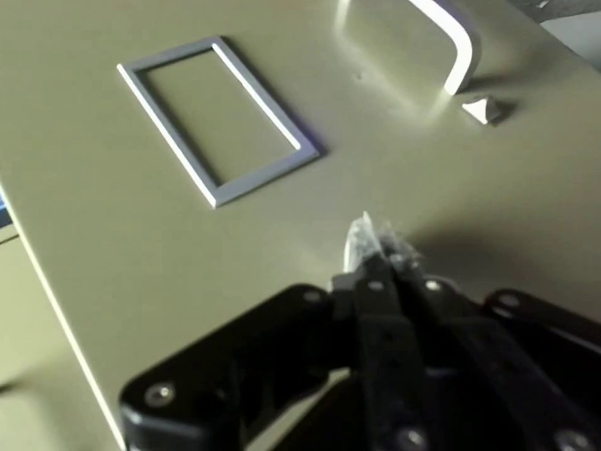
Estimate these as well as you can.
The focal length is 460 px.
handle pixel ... column 467, row 51
